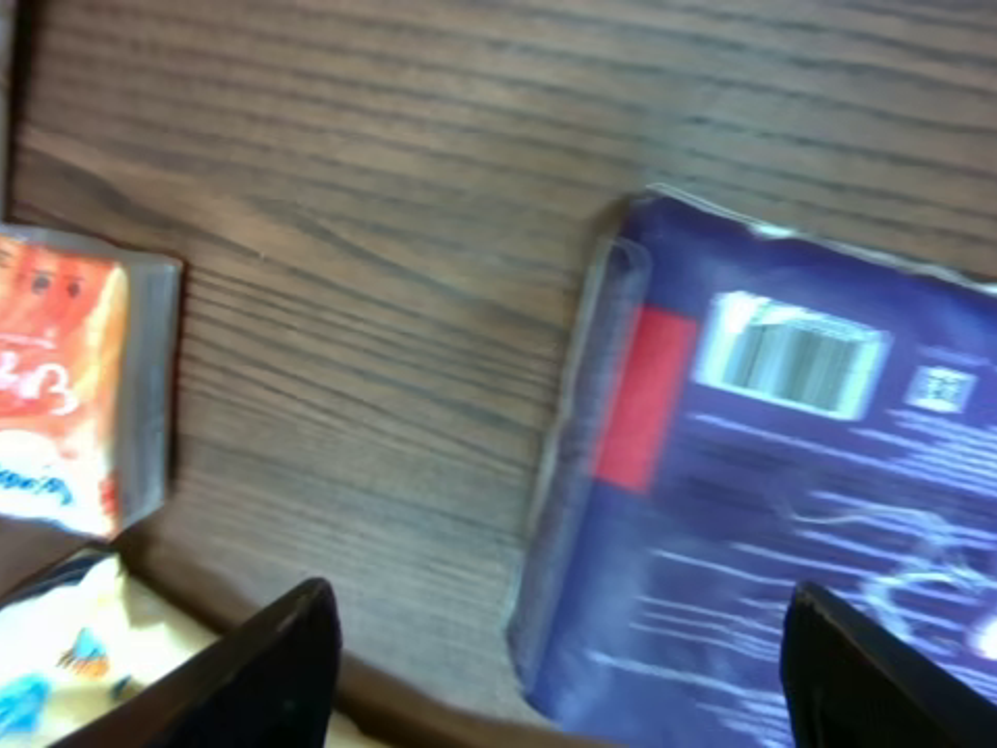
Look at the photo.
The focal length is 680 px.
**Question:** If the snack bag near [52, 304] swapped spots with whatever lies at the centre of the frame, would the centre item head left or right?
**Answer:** Left

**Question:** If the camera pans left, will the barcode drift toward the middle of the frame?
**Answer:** No

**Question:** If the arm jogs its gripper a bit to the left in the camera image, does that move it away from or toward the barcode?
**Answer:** Away from

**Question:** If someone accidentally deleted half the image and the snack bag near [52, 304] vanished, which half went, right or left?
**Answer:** Left

